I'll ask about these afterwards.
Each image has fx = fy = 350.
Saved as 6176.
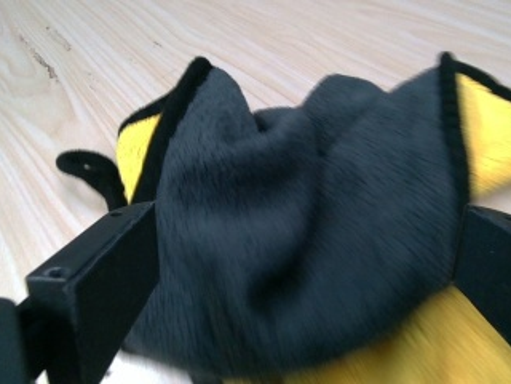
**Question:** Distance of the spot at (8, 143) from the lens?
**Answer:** 24.4 centimetres.

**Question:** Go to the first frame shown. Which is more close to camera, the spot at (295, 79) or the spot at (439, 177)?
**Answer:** The spot at (439, 177).

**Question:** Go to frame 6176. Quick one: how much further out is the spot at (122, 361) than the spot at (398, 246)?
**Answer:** 2.1 centimetres.

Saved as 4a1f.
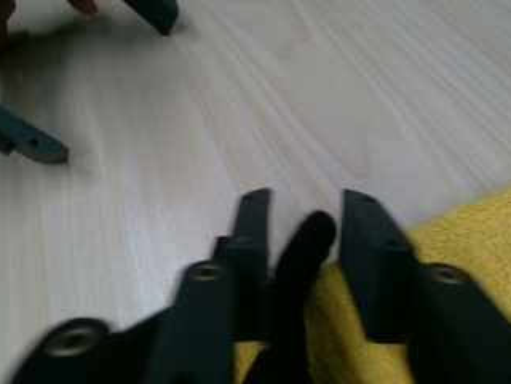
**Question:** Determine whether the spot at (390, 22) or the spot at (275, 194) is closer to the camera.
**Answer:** The spot at (275, 194).

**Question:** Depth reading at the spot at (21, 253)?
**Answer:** 14.8 centimetres.

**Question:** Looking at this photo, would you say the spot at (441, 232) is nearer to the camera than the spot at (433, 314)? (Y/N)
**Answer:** N.

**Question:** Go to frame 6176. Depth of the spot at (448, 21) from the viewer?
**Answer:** 26.4 centimetres.

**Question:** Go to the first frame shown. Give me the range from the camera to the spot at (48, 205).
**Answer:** 20.6 centimetres.

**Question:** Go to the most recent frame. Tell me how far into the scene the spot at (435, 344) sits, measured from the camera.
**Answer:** 5.7 centimetres.

